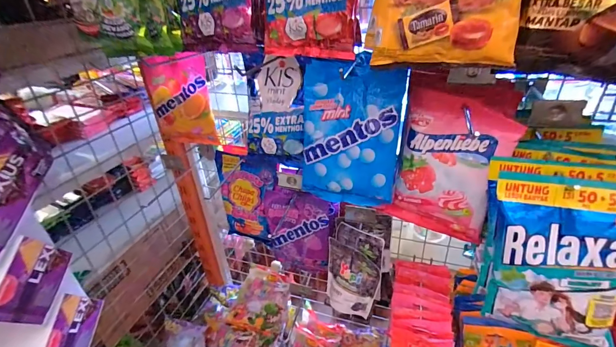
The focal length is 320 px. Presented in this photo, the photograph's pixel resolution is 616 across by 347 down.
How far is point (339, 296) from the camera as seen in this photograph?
0.565 metres

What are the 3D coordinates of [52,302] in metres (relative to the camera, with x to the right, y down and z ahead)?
(-0.399, 0.202, 0.493)

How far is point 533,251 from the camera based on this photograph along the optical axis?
351 mm

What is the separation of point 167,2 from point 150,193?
46.1 centimetres

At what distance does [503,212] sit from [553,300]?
0.356 ft

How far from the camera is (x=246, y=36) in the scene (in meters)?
0.462

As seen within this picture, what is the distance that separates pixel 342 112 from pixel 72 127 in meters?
0.647

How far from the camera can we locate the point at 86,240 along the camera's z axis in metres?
0.625

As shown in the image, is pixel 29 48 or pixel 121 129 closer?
pixel 29 48

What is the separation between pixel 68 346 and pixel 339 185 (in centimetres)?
51.0

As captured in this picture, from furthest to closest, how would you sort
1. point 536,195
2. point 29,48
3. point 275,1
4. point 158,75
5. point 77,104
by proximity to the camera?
point 77,104, point 158,75, point 29,48, point 275,1, point 536,195

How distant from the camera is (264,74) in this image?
52.5 cm

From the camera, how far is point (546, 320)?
358 millimetres

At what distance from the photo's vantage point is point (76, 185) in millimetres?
595

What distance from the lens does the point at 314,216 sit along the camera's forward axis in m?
0.601

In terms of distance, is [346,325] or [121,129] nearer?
[121,129]

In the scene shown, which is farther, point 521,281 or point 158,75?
point 158,75

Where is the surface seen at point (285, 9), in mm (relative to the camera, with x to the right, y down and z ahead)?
(-30, -218, 420)

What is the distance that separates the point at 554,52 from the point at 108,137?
727 millimetres

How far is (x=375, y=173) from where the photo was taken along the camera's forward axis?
433mm

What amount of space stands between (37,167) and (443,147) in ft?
1.906

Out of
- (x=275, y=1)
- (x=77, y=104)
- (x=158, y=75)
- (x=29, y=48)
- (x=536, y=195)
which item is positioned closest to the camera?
(x=536, y=195)

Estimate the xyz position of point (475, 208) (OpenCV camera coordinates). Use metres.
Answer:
(0.220, 0.046, 0.413)
